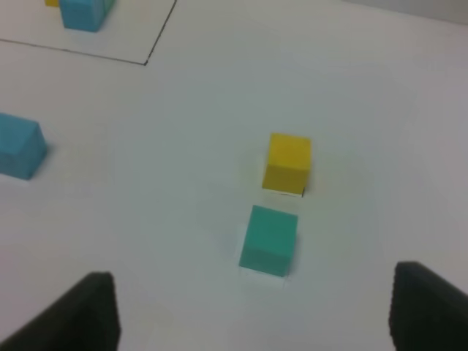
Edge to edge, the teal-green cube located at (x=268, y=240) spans 4.1 centimeters.
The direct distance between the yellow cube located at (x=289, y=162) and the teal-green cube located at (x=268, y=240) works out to 8.5 centimeters.
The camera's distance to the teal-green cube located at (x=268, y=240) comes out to 35.7 centimeters.
